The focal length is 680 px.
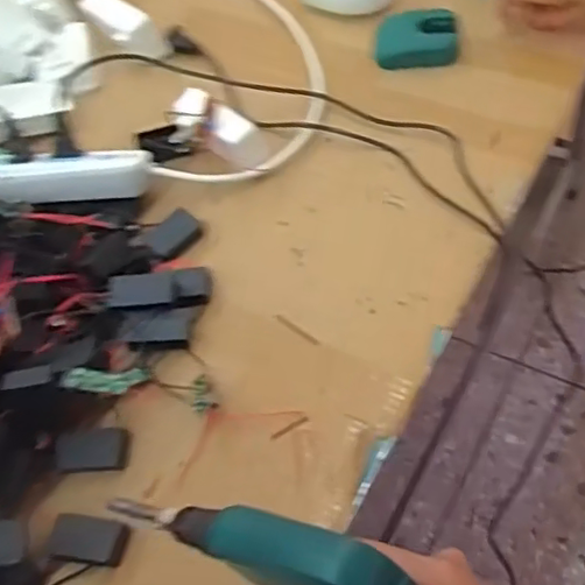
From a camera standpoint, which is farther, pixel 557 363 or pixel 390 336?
pixel 557 363

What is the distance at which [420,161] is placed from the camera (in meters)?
0.637

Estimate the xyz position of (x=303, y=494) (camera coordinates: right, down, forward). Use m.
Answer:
(0.010, 0.147, 0.497)

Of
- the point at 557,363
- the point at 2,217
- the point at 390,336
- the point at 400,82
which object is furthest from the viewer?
the point at 557,363

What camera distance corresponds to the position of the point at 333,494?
490 millimetres

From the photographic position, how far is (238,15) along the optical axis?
2.881 feet

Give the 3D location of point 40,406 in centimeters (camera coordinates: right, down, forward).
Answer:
(-18.0, 8.4, 54.4)

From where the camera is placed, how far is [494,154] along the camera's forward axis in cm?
62.3

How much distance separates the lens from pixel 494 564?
1.161 metres

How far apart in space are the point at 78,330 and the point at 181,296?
0.268 feet

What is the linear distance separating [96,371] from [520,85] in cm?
46.7

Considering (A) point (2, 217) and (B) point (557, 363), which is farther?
(B) point (557, 363)

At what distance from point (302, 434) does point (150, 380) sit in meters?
0.132

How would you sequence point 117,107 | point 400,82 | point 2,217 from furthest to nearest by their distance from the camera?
point 117,107
point 400,82
point 2,217

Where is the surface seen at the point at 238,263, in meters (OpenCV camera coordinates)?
(-0.042, -0.024, 0.613)

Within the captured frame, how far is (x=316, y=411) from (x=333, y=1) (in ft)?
1.537

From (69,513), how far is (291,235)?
0.911 feet

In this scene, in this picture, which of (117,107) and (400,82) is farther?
(117,107)

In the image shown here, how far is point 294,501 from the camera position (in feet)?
1.630

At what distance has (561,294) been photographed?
4.467ft

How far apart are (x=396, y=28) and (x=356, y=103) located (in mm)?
99

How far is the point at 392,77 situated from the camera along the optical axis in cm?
71.3

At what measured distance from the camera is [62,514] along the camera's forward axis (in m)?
0.513
